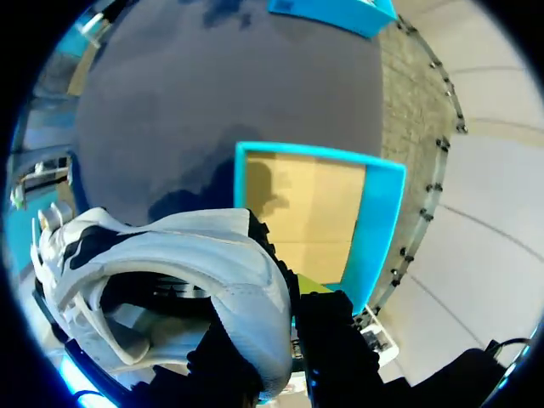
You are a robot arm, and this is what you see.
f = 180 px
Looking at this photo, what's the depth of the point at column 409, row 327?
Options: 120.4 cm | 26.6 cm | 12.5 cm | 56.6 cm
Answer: 120.4 cm
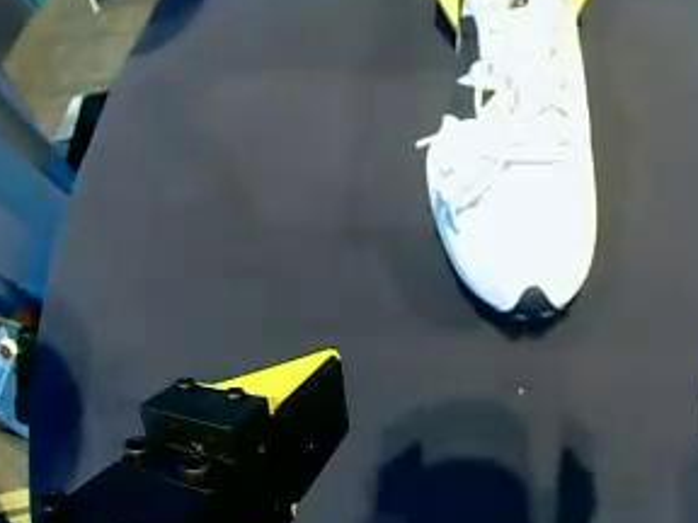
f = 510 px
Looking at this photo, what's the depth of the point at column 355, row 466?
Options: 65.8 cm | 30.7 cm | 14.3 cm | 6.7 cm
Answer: 30.7 cm
